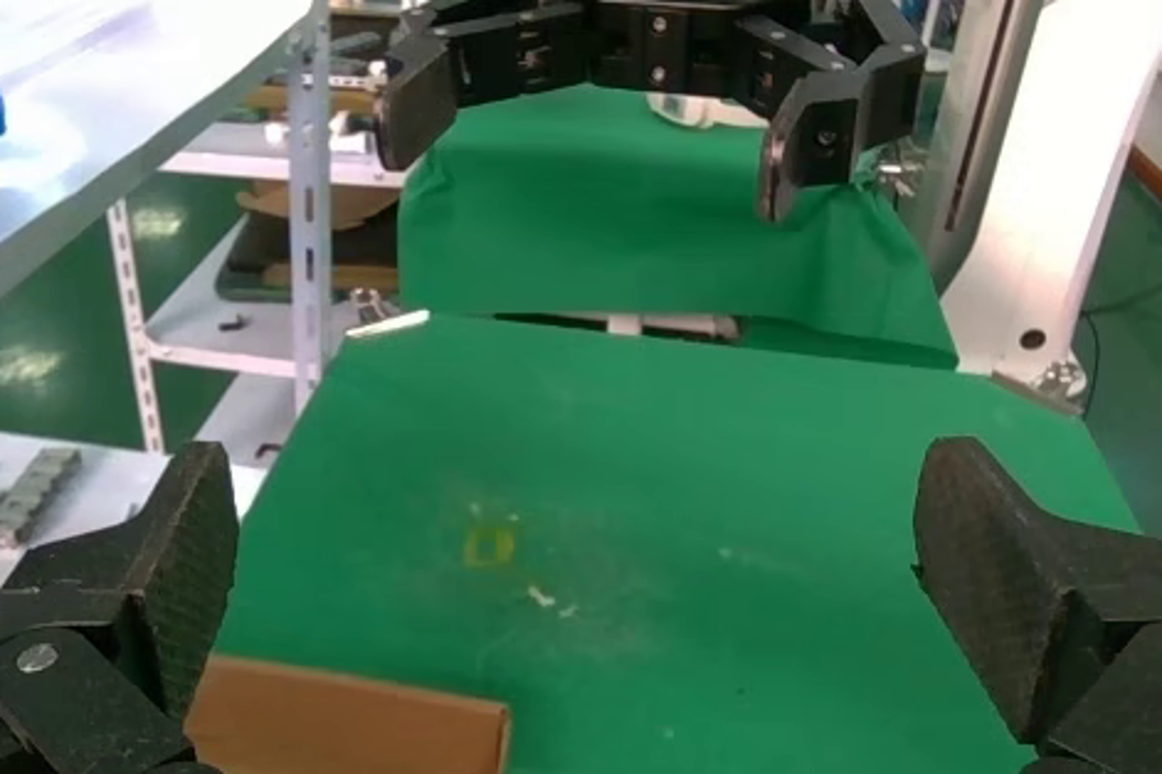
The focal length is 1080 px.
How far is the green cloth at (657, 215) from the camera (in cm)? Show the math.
Physical size: about 63.1 cm
Endpoints: (409, 187), (914, 244)
Apparent size = sqrt((914 - 409)^2 + (244 - 187)^2) = 508 px
Distance from the camera = focal length * physical size / apparent size = 1080 * 63.1 / 508 = 134.1 cm
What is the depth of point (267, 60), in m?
0.629
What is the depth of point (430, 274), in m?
1.434
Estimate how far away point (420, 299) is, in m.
1.453
